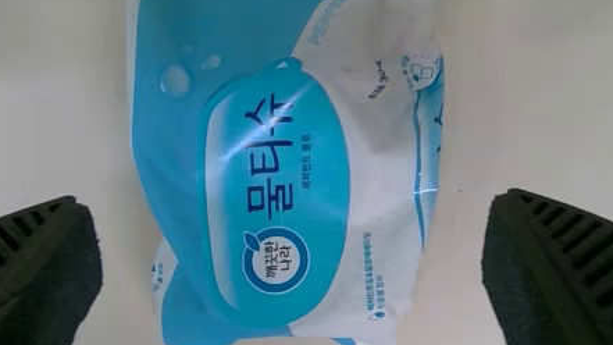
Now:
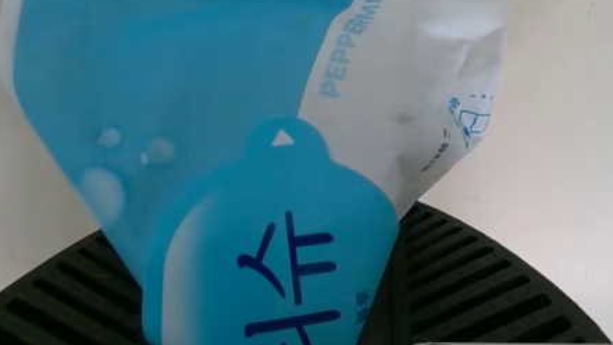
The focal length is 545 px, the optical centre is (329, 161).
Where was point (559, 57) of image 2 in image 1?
[584, 142]
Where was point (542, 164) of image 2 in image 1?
hidden
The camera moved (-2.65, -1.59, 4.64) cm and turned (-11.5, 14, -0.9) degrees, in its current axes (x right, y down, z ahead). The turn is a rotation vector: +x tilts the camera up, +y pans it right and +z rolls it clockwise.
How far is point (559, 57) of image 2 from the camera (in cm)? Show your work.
Match in image 1: (584, 142)
Lens distortion: small
Without the rotation = (584, 142) rotated by (11.5, -14, 0.9) degrees = (441, 38)
Parallax in x = 441 - 559 = -118 px
Pixels from centre = 441 - 329 = 112 px
Depth = (focal length * move right - pixels from centre * move ahead) / parallax = (545 * (-2.65) - 112 * 4.64) / (-118) = (-1444.25 - 519.68) / (-118) = -1963.93 / (-118) = 16.6 cm
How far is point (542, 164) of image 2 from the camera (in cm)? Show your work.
Match in image 1: hidden, so can't triangulate
Estimated depth ≈ 18.7 cm
